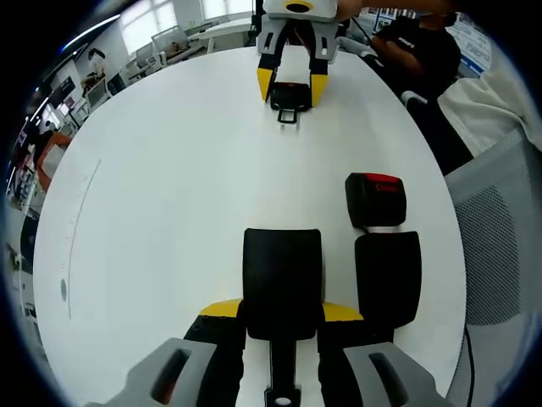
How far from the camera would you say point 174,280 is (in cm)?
12.7

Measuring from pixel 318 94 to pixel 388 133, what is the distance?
0.348 feet

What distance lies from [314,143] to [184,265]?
172 mm

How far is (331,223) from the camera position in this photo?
5.71 inches

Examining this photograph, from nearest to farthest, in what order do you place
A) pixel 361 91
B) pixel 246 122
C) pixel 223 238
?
pixel 223 238 → pixel 246 122 → pixel 361 91

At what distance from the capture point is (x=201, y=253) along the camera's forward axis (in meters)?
0.136

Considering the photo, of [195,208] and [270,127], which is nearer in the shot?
[195,208]

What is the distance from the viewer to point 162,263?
13.2cm

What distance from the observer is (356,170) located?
0.540 ft

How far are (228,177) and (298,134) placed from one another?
9.0cm

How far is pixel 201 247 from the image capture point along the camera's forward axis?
138 mm

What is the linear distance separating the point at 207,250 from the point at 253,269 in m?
0.055

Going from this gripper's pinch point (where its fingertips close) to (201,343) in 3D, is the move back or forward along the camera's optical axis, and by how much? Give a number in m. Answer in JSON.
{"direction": "back", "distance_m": 0.059}

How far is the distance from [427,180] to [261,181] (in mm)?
201

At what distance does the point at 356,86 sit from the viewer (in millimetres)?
234

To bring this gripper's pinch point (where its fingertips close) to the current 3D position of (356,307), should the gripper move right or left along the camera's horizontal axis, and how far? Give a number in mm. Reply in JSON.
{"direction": "right", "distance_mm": 58}

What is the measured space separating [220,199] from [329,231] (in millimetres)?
97

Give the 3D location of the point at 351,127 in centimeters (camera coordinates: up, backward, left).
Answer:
(11.0, -18.9, -8.8)

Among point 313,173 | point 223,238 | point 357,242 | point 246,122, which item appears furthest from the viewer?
point 246,122

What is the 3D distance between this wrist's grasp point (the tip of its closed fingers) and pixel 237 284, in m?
0.038

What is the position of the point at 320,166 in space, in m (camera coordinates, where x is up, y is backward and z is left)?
(0.049, -0.165, -0.040)

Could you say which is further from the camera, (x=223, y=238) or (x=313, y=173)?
(x=313, y=173)

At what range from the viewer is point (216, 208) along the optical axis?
150mm

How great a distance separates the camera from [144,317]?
0.112 metres

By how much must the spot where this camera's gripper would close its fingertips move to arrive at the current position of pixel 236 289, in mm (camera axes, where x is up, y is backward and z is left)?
(4, -11, 36)

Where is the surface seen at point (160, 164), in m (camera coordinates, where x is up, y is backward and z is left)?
(0.063, -0.171, 0.140)
